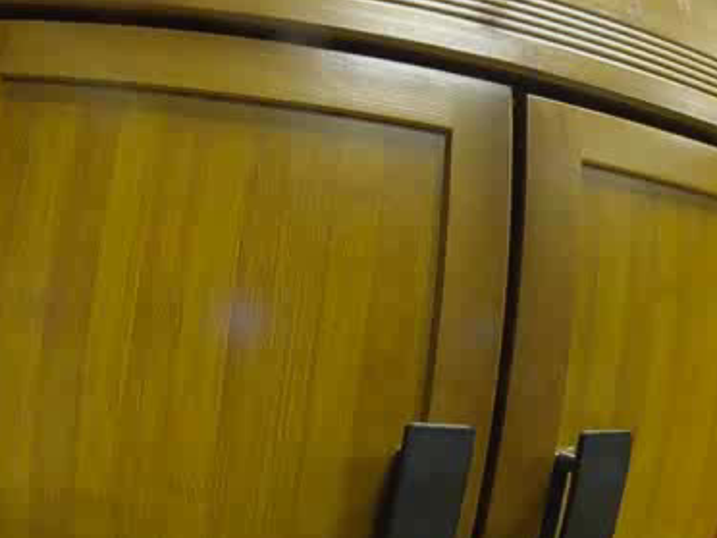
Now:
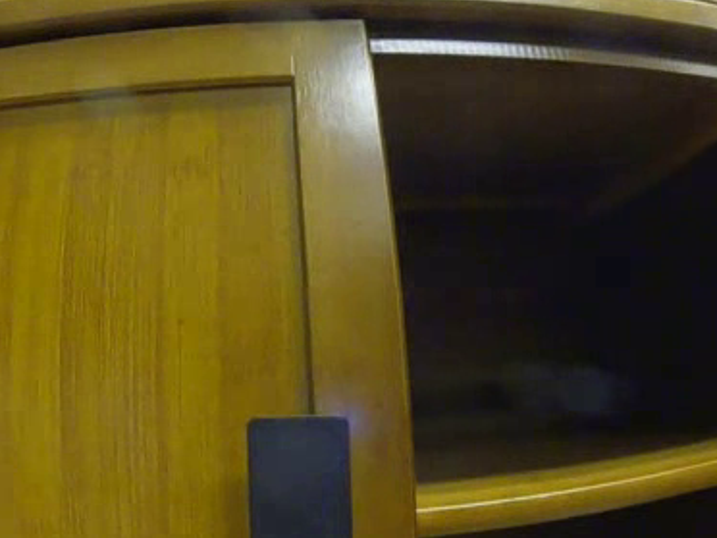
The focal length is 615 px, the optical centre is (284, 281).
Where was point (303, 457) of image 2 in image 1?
[439, 459]
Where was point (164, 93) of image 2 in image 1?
[342, 121]
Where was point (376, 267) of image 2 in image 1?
[492, 308]
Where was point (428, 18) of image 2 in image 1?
[564, 96]
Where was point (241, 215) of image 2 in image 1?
[397, 248]
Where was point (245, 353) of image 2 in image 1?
[383, 363]
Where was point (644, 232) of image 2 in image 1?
hidden
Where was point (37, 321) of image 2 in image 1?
[207, 312]
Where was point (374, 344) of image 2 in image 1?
[479, 368]
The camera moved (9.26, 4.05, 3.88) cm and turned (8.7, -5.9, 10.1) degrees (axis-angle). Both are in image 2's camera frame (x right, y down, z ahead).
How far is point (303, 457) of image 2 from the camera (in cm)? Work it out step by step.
Match in image 1: (439, 459)
Lens distortion: too large to triangulate
Depth ≈ 16.2 cm
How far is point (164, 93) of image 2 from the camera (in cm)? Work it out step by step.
Match in image 1: (342, 121)
Lens distortion: too large to triangulate
Depth ≈ 23.9 cm
